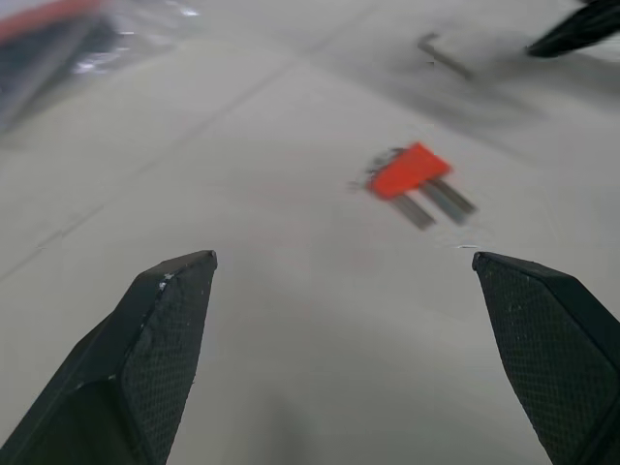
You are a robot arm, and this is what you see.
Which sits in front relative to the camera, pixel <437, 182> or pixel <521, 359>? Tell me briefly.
pixel <521, 359>
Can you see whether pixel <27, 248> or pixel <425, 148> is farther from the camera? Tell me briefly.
Pixel <425, 148>, I'd say.
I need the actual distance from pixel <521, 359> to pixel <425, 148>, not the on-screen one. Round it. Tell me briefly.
~8 in
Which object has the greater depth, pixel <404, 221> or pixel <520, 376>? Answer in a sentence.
I'd go with pixel <404, 221>.
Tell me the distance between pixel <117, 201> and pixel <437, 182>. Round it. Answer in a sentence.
It's about 8 in.
